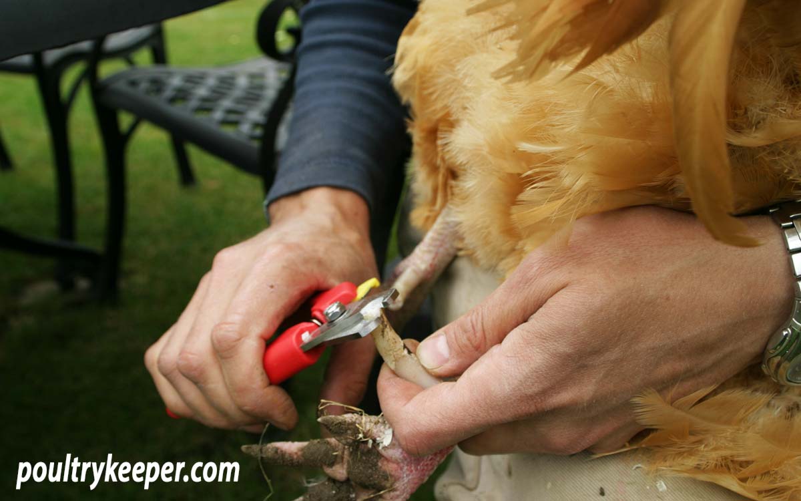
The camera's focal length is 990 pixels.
What is the distance between the camera and the chair leg at (60,163)? Report lengths in cm.
187.5
distance the point at (631,147) and the chair leg at (60,163)
Report lengths in cm.
141.7
camera distance: the point at (187,232) less than the point at (348,367)?
nope
I'm wondering how far the point at (546,29) is from the point at (348,367). Report lengths in cm.
36.3
